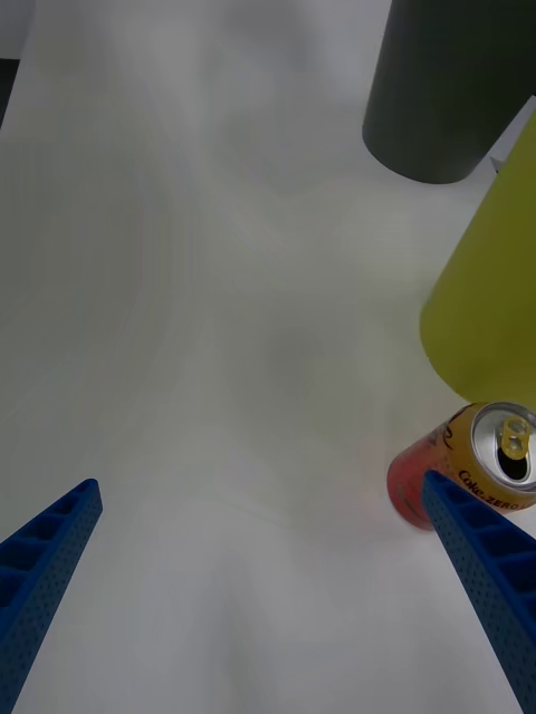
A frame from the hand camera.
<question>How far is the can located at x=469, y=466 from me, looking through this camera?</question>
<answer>Roughly 24.6cm.</answer>
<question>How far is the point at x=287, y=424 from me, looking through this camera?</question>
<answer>Somewhere near 37.0cm.</answer>
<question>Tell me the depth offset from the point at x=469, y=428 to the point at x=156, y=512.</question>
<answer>My estimate is 7.0cm.</answer>
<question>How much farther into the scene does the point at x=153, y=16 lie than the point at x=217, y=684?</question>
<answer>Something like 35.9cm.</answer>
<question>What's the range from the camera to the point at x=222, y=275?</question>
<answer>I'd estimate 43.7cm.</answer>
